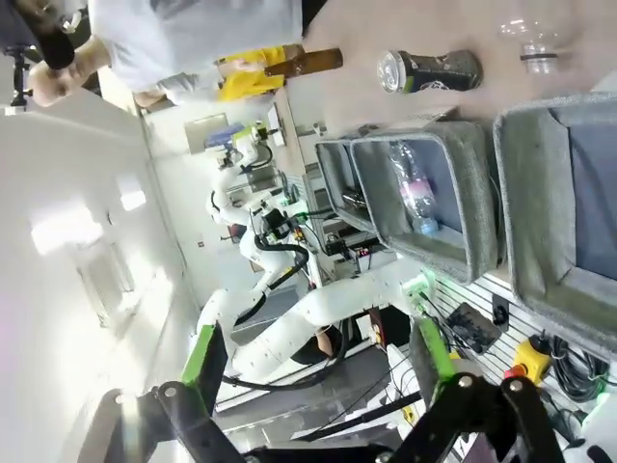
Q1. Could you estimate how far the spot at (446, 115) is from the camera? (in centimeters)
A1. Approximately 49 centimeters

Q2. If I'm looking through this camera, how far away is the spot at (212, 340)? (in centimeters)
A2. Approximately 12 centimeters

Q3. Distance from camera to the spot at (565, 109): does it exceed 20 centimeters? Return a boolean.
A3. True

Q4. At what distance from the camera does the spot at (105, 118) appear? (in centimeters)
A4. Approximately 378 centimeters

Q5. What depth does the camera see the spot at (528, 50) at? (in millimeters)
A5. Approximately 295 millimeters

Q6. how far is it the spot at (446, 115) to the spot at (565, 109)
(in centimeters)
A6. Approximately 24 centimeters

